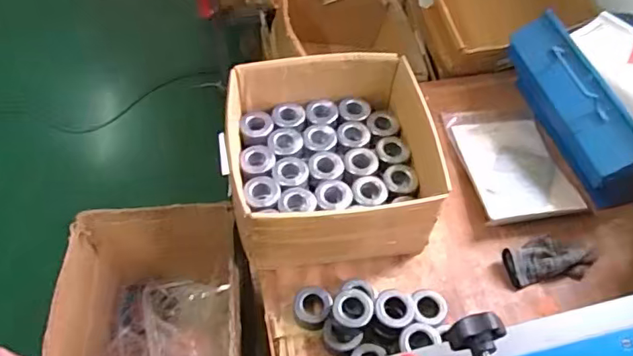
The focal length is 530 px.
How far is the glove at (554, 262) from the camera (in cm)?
90.7
